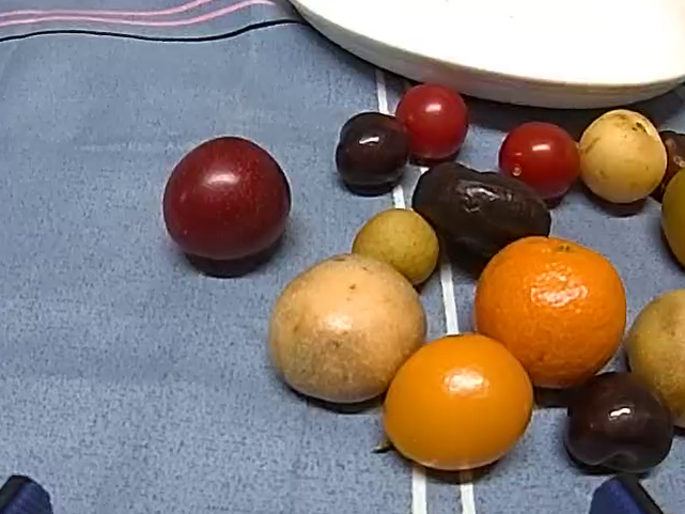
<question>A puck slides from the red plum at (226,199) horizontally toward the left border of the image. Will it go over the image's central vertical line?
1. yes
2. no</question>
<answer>2.</answer>
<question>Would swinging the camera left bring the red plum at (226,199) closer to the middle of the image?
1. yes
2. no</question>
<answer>1.</answer>
